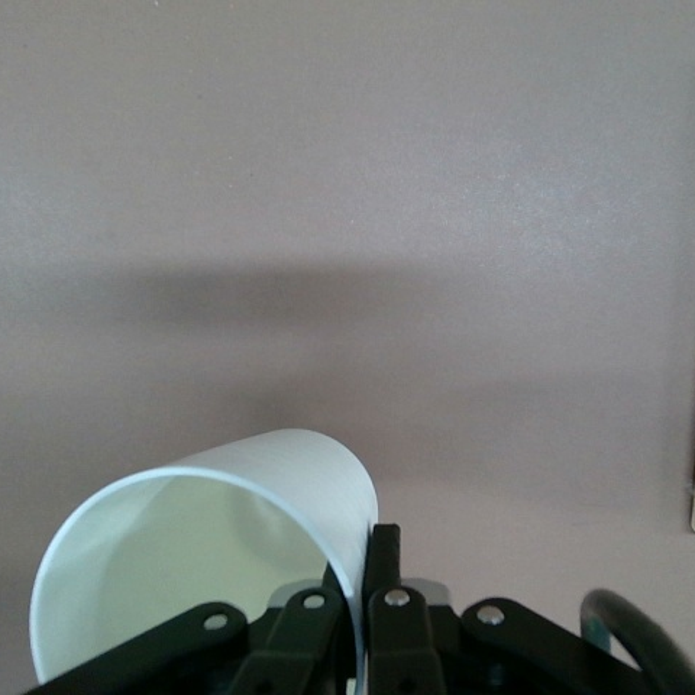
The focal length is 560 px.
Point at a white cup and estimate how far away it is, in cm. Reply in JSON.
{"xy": [248, 517], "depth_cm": 20.8}
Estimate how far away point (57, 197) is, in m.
0.27
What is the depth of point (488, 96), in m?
0.26
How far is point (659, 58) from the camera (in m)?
0.26
